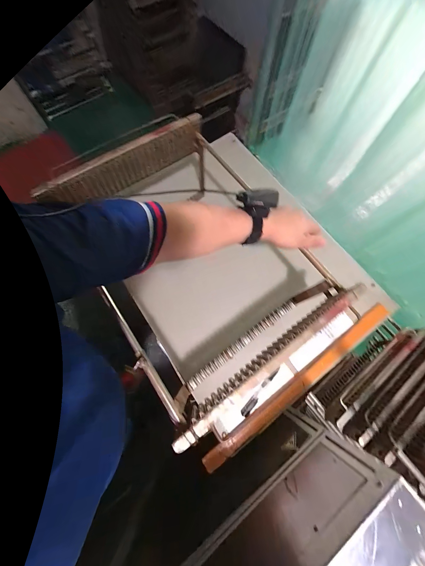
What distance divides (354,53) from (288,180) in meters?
0.81

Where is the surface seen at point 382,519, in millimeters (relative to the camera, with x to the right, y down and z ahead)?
(205, 286, 261)

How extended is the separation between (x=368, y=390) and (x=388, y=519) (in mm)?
409

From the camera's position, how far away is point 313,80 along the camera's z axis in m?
1.07

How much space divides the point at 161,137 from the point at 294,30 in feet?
3.25

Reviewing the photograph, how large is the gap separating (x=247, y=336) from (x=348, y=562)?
385 millimetres

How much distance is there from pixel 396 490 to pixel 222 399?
9.39 inches

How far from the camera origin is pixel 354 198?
1.21 m

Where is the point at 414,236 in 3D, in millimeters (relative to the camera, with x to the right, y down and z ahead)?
(1048, -241, 1124)

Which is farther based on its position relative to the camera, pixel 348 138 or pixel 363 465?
pixel 348 138

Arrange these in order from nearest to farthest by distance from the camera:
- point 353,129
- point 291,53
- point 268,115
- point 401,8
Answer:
point 401,8 < point 291,53 < point 353,129 < point 268,115

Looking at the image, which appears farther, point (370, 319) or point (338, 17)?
point (338, 17)

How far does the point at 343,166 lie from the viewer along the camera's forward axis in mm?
1340

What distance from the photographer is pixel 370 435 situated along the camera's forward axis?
1.707ft

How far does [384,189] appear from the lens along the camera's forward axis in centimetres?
109.7

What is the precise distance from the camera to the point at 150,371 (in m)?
0.37

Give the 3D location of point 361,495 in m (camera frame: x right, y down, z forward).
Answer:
(0.200, 0.286, 0.290)

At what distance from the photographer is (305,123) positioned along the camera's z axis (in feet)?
4.28

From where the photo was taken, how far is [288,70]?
111.7cm

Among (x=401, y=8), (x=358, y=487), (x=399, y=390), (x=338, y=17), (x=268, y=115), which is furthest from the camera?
(x=268, y=115)

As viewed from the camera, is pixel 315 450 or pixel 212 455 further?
pixel 212 455

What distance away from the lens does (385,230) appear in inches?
47.32

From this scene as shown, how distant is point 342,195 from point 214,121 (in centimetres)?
105.6
